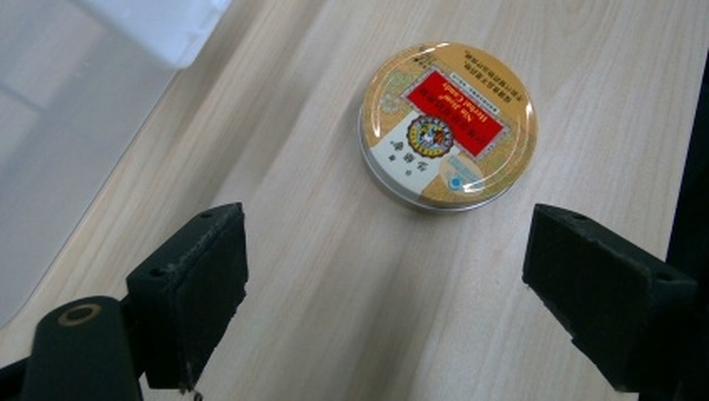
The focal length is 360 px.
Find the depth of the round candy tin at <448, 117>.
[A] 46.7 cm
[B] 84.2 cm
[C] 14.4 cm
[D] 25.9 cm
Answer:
C
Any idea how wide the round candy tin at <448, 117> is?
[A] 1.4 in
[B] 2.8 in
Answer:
B
